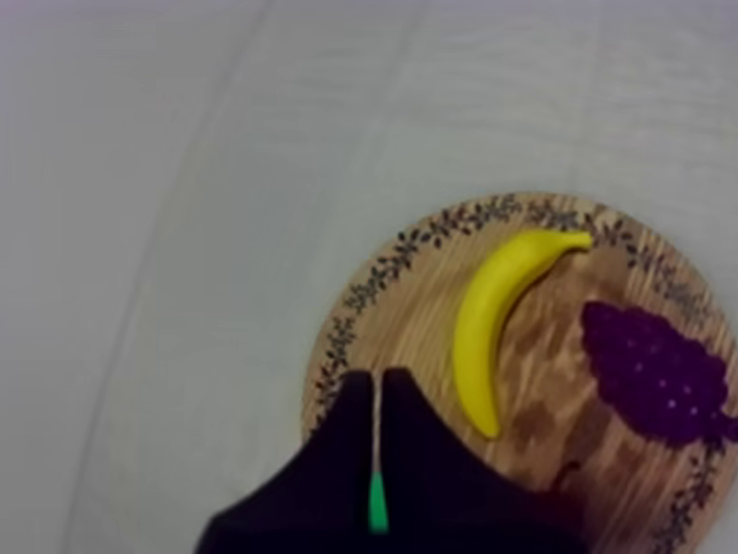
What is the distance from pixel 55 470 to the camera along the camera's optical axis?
1.634ft

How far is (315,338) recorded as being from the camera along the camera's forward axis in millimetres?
461

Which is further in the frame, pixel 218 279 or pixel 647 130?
pixel 218 279

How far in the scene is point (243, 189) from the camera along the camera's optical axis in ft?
1.736

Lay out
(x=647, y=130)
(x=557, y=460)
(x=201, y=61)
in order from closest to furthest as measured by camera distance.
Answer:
(x=557, y=460), (x=647, y=130), (x=201, y=61)

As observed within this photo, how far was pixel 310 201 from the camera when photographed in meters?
0.499

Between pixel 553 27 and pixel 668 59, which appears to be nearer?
pixel 668 59

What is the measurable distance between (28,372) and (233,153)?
293 millimetres

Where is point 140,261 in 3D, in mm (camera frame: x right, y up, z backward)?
(-233, 16, -551)

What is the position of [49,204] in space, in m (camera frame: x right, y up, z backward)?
(-0.283, 0.065, -0.446)

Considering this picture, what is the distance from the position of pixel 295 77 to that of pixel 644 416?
0.442m

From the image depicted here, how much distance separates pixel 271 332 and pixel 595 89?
342 millimetres

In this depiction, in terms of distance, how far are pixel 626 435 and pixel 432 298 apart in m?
0.178

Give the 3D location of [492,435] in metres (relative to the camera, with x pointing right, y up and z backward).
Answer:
(0.085, -0.108, -0.374)

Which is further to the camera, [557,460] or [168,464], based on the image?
[168,464]

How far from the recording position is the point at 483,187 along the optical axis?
44.4 centimetres

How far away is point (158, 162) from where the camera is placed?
54.2 centimetres

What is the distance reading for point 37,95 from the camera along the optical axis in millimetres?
406

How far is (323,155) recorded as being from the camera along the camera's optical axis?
508mm

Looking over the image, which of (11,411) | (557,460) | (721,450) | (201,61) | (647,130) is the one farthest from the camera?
(201,61)

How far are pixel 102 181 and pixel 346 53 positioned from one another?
0.877ft

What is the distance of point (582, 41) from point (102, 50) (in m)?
0.430

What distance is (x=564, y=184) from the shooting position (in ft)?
1.376
